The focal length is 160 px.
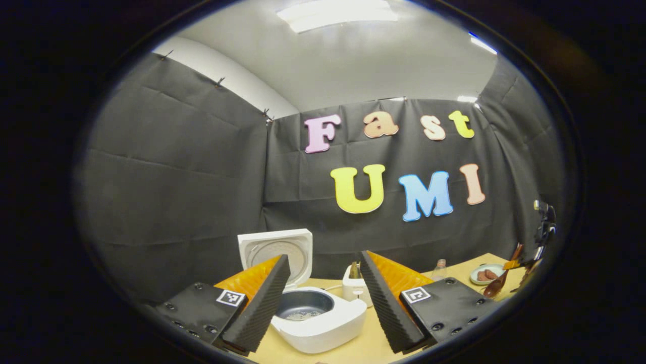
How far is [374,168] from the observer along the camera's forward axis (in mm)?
980

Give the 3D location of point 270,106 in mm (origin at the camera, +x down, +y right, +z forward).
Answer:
(-1440, -888, 2281)

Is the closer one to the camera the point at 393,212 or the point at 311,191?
the point at 393,212

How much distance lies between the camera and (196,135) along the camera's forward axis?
643 mm

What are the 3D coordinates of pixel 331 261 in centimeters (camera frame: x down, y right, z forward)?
(55.8, 4.7, 90.6)

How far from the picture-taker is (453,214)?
0.761 m

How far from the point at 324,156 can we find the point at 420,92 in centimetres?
259.9

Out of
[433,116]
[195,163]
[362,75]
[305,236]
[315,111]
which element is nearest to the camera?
[305,236]

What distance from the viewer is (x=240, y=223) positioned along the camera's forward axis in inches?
36.18

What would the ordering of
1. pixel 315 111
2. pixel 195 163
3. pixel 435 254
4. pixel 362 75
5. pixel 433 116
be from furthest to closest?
pixel 362 75
pixel 315 111
pixel 433 116
pixel 435 254
pixel 195 163

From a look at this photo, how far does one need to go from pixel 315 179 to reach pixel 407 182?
1.973 feet

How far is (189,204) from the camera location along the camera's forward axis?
592 millimetres

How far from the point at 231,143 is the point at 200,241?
72.8 centimetres

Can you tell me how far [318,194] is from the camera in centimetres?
103.5

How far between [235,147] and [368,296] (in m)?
1.196

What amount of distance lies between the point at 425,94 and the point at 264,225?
3337 millimetres

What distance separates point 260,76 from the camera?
6.283ft

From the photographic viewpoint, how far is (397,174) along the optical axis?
93.9 centimetres

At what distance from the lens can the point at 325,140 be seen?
1.134 metres

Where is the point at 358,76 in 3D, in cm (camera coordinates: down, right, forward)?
(-193.8, 53.5, 197.9)

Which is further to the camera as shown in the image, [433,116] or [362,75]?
[362,75]

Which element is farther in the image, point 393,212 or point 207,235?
point 393,212

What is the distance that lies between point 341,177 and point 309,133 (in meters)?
0.483
